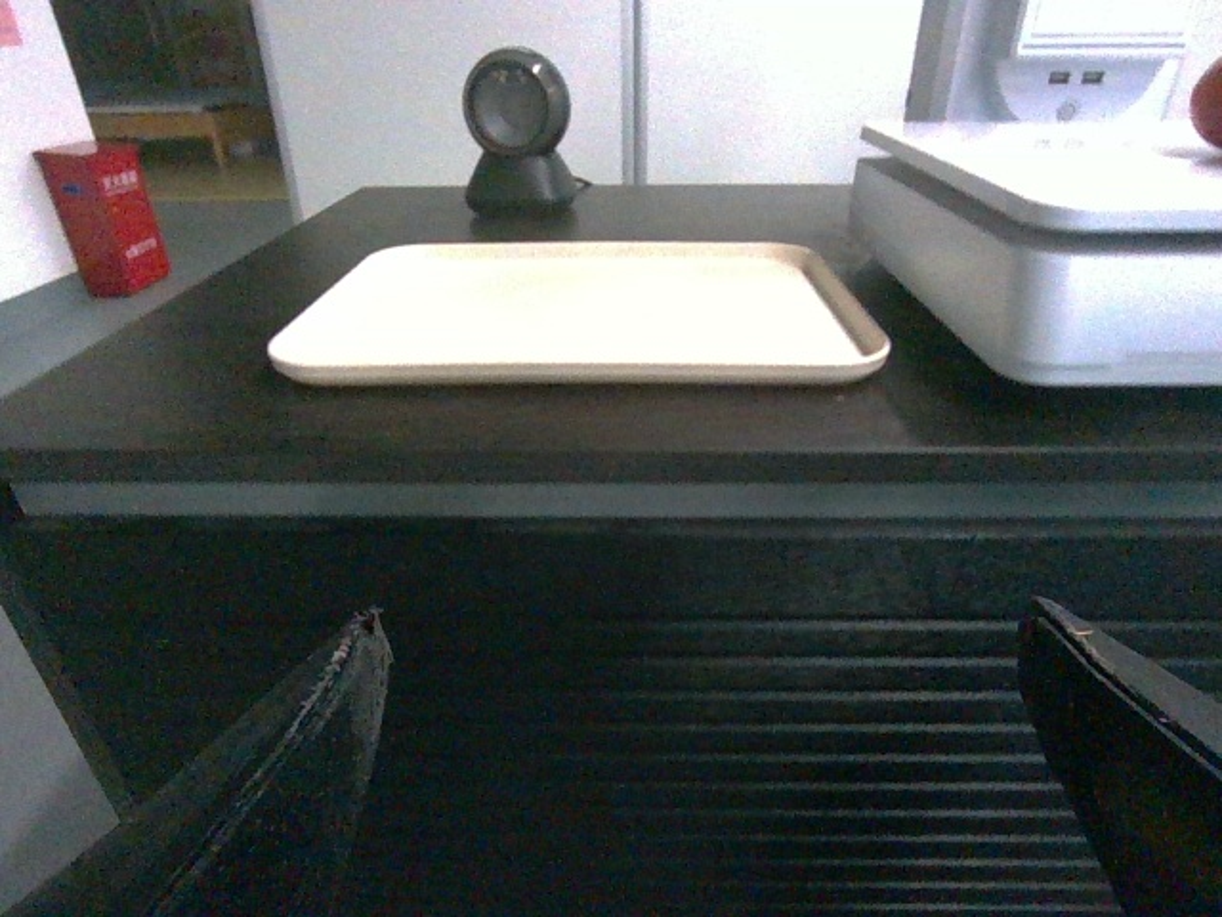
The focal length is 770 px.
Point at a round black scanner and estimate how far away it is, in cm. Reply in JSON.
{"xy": [520, 125], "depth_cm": 66.0}
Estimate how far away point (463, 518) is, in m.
0.328
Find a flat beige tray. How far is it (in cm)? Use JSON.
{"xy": [575, 312], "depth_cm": 46.0}
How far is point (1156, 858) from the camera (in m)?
0.077
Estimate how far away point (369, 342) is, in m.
0.416
